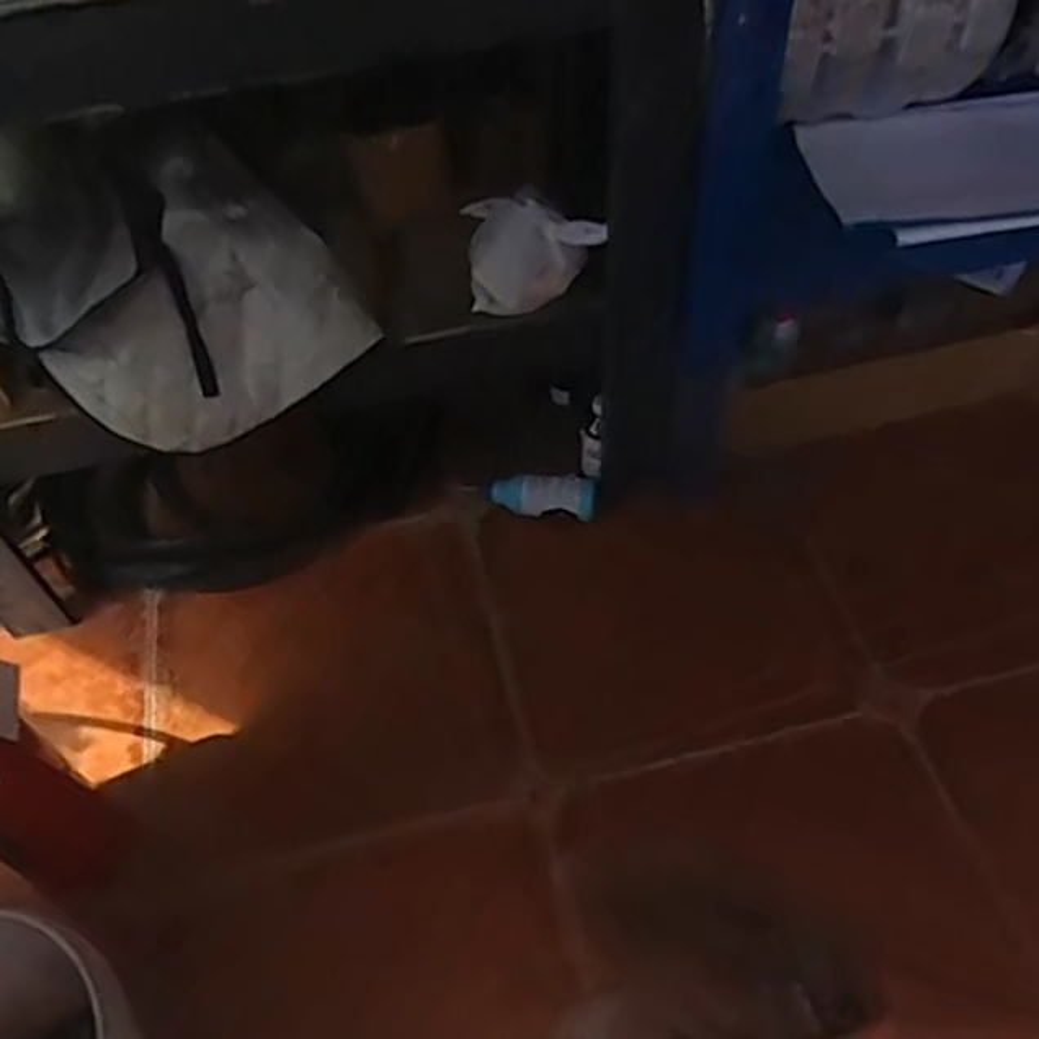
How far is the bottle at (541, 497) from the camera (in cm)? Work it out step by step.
Edge pixels: (486, 491), (595, 498)
True size ≈ 17.4 cm
Size in pixels = sqrt((595 - 486)^2 + (498 - 491)^2) = 109 px
Focal length ≈ 920 px
Distance = focal length * true size / size in pixels = 920 * 17.4 / 109 = 146.9 cm
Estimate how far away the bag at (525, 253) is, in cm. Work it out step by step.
Edge pixels: (470, 239), (607, 239)
True size ≈ 17.4 cm
Size in pixels = 607 - 470 = 137 px
Distance = focal length * true size / size in pixels = 920 * 17.4 / 137 = 116.8 cm
